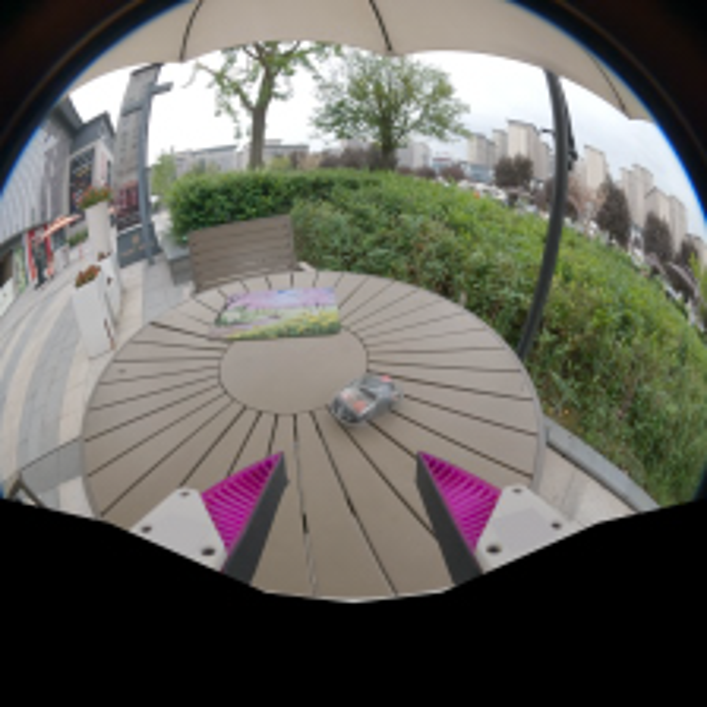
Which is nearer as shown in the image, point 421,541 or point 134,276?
point 421,541

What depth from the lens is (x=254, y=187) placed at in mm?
2973

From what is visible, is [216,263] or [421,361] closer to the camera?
[421,361]

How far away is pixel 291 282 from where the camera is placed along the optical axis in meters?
0.724

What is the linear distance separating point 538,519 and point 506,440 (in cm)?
29.6

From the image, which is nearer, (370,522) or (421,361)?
(370,522)

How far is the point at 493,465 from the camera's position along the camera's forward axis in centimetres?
29.3

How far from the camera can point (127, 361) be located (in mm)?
418

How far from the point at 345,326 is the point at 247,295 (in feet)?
0.956

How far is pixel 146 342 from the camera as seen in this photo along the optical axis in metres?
0.472

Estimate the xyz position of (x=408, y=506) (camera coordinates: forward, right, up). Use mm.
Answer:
(260, 59, -166)

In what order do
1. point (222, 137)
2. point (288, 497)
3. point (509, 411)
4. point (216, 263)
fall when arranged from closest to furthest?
point (288, 497), point (509, 411), point (216, 263), point (222, 137)

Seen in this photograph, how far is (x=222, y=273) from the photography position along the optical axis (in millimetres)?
1096

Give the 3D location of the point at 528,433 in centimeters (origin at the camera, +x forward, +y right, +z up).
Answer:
(32.8, 25.3, -11.8)

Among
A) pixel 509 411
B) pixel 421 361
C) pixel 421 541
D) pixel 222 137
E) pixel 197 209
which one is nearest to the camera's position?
pixel 421 541

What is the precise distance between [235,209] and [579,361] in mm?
3851

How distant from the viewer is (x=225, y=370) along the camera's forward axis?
423 millimetres

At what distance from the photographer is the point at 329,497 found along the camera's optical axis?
0.265 metres

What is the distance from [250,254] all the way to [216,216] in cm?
249.3

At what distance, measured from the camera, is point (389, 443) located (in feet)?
1.074

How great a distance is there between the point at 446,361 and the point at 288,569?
1.310 feet

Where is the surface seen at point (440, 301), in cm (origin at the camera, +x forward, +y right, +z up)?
(66.2, 21.6, 12.8)

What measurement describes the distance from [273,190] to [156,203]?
268.5 cm
